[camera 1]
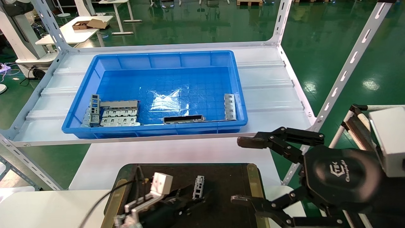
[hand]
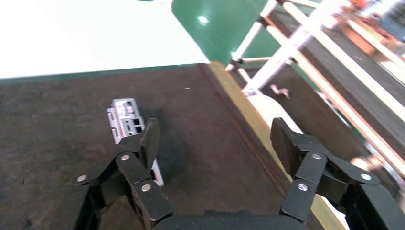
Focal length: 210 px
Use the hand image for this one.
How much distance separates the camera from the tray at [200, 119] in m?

0.330 m.

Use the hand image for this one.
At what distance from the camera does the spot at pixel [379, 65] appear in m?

1.163 m.

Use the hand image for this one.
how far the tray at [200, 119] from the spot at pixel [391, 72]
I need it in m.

1.388 m.

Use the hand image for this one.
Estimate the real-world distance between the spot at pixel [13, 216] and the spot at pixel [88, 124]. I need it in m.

0.108 m.

